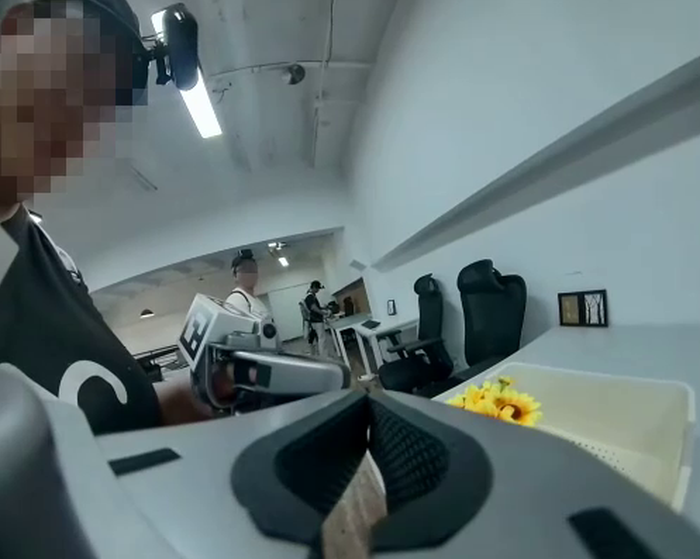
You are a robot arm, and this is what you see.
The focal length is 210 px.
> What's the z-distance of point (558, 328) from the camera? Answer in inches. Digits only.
26
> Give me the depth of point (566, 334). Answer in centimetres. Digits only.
58
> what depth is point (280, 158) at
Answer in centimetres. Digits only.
274
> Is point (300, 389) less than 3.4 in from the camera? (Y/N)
N
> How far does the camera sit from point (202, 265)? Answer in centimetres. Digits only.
432
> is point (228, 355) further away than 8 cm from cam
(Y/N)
Y
